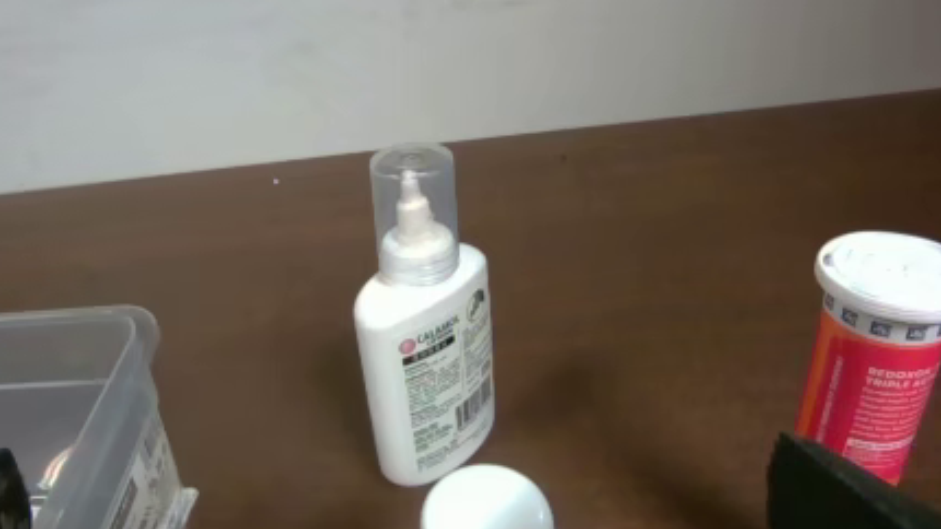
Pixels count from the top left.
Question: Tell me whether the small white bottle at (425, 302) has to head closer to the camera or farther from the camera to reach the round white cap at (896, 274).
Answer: closer

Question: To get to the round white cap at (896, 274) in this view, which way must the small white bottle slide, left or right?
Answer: right

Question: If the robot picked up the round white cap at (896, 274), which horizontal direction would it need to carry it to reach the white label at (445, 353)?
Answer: left

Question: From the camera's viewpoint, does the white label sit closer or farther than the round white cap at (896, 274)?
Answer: farther

